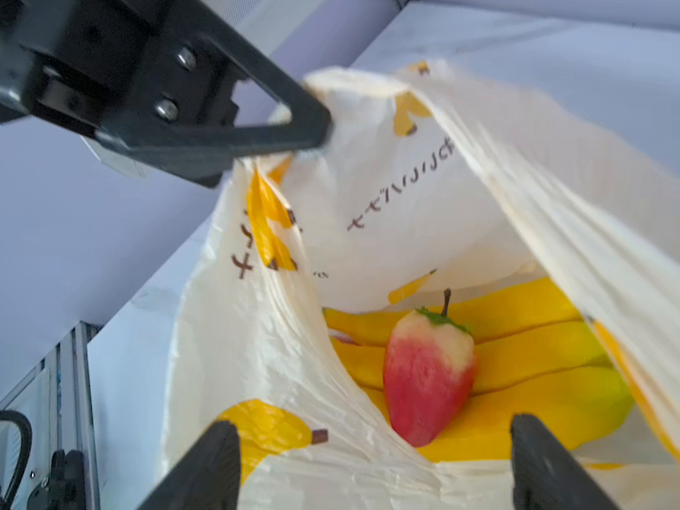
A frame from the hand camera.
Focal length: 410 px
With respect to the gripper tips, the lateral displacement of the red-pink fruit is 4.2 centimeters to the right.
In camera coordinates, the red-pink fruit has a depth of 25.9 centimeters.
